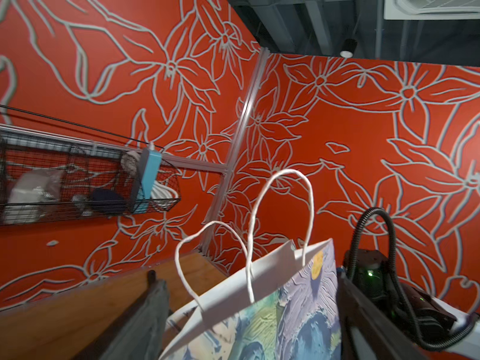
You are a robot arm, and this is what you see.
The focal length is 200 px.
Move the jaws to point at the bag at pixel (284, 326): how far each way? Jog 2.7 cm right and 8.8 cm down.
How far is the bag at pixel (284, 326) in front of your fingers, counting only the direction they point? Approx. 3.0 cm.
